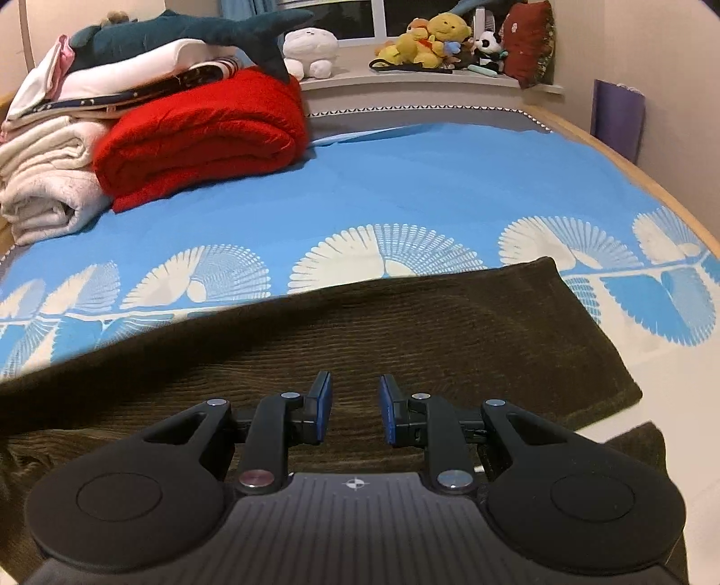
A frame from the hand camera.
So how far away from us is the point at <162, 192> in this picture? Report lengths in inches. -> 29.2 in
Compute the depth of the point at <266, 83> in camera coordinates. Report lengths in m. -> 0.710 m
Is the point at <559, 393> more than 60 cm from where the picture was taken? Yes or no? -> no
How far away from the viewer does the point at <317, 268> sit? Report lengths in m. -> 0.470 m
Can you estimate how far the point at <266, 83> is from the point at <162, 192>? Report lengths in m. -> 0.389 m
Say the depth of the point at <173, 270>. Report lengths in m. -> 0.516 m
